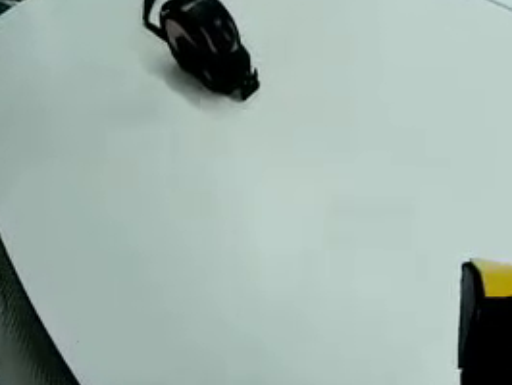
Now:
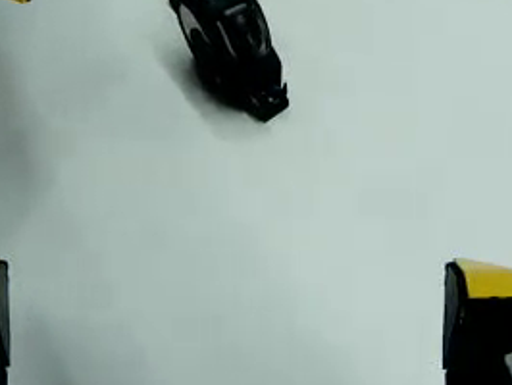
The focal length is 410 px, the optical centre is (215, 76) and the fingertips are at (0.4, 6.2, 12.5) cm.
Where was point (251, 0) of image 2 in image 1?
[222, 9]
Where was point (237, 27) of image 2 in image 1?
[216, 29]
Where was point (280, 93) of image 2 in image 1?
[251, 77]
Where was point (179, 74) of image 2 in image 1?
[167, 75]
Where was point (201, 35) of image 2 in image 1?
[187, 40]
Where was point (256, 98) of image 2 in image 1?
[236, 83]
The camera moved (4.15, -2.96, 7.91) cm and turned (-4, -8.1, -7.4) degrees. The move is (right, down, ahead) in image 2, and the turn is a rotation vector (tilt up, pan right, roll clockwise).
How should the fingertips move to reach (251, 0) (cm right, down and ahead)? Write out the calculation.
In image 1: (222, 9)
Lens distortion: small
Without the rotation = (222, 9) rotated by (4, 8.1, 7.4) degrees = (292, -17)
Parallax in x = 292 − 251 = 41 px
Pixels from centre = 292 − 215 = 77 px
Depth = (focal length × move right − pixels from centre × move ahead) / parallax = (410 × 4.15 − 77 × 7.91) / 41 = (1701.5 − 609.07) / 41 = 1092.43 / 41 = 26.6 cm
Right of the camera = (x − centre x) × depth / focal length = (251 − 215) × 26.6 / 410 = 2.3 cm
Down from the camera = (y − centre y) × depth / focal length = (0 − 76) × 26.6 / 410 = -4.9 cm
From the fingertips = (right, down, depth) − fingertips = (2.3, -4.9, 26.6) − (0.4, 6.2, 12.5) = (1.9, -11.1, 14.1) cm
Between the fingers? no
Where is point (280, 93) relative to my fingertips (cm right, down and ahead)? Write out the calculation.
In image 1: (251, 77)
Lens distortion: small
Without the rotation = (251, 77) rotated by (4, 8.1, 7.4) degrees = (312, 57)
Parallax in y = 57 − 93 = -36 px
Pixels from centre = 57 − 76 = -19 px
Depth = (focal length × move down − pixels from centre × move ahead) / parallax = (410 × (-2.96) − (-19) × 7.91) / (-36) = (-1213.6 − (-150.29)) / (-36) = -1063.31 / (-36) = 29.5 cm
Right of the camera = (x − centre x) × depth / focal length = (280 − 215) × 29.5 / 410 = 4.7 cm
Down from the camera = (y − centre y) × depth / focal length = (93 − 76) × 29.5 / 410 = 1.2 cm
From the fingertips = (right, down, depth) − fingertips = (4.7, 1.2, 29.5) − (0.4, 6.2, 12.5) = (4.3, -5.0, 17.0) cm
Between the fingers? no
